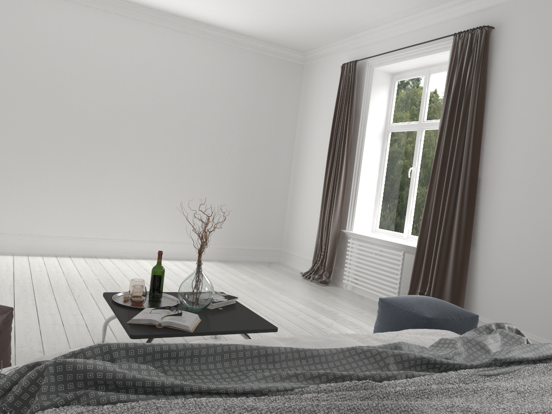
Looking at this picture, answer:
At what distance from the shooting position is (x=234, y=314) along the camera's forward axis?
285cm

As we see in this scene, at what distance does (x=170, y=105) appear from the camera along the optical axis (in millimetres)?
6031

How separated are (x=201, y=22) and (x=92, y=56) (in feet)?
4.61

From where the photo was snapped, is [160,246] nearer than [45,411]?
No

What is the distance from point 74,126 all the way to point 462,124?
13.7 ft

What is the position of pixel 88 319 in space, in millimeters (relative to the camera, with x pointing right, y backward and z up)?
(-1336, -3399, -799)

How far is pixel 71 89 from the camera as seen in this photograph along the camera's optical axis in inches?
215

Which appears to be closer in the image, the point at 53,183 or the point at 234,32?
the point at 53,183

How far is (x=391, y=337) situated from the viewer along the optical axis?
2041mm

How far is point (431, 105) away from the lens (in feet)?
17.1

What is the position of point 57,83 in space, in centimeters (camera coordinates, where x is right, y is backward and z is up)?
(-246, -539, 139)

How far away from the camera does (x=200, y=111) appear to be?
6.23m

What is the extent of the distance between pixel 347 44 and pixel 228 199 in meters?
2.53

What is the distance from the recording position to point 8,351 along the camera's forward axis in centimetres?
226

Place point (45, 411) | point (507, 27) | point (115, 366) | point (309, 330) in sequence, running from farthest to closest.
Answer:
point (507, 27)
point (309, 330)
point (115, 366)
point (45, 411)

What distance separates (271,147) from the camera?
6.78 metres

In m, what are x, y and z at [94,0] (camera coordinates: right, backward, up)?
(-2.08, -5.47, 2.36)

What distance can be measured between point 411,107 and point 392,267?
186cm

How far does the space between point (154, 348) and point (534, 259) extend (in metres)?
3.33

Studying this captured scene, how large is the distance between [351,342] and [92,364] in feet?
3.35

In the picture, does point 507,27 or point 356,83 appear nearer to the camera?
point 507,27

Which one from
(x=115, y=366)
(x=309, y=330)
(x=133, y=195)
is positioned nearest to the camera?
(x=115, y=366)

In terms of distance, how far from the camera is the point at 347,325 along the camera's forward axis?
13.3ft
